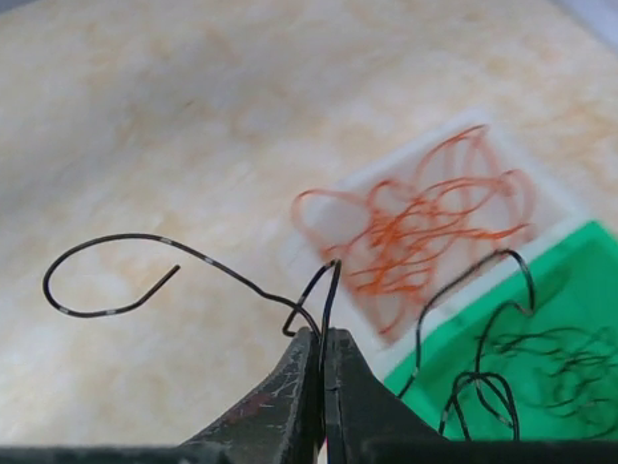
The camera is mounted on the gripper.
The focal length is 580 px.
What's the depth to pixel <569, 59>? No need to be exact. 22 inches
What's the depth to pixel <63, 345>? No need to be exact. 16 inches
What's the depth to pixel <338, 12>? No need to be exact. 23 inches
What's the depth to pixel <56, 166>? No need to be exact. 20 inches
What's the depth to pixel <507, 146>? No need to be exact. 16 inches
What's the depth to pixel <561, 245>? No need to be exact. 14 inches
